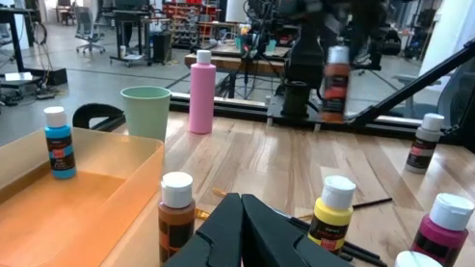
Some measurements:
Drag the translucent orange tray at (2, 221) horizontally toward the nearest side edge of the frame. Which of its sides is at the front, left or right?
left
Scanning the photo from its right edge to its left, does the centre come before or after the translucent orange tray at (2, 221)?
before
